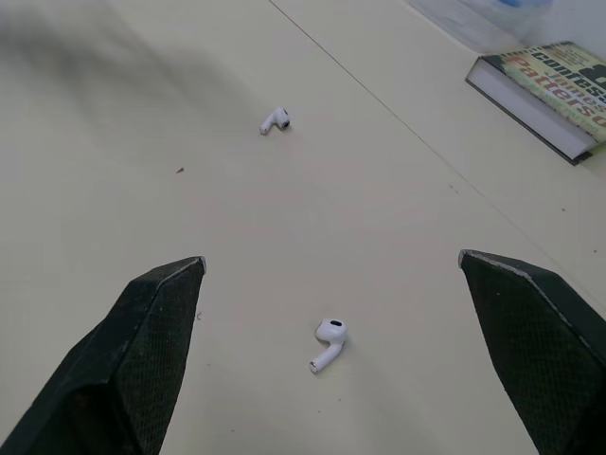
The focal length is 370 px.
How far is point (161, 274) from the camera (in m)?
0.082
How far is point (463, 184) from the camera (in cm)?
32.6
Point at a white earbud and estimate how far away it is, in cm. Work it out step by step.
Location: (331, 331)
Edges: (325, 366), (334, 319)
Apparent size = √((334 − 325)² + (366 − 319)²) = 48 px
Actual size ≈ 2.6 cm
Distance from the camera = focal length × actual size ÷ apparent size = 370 × 2.6 ÷ 48 = 20.0 cm
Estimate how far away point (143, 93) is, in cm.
29.9
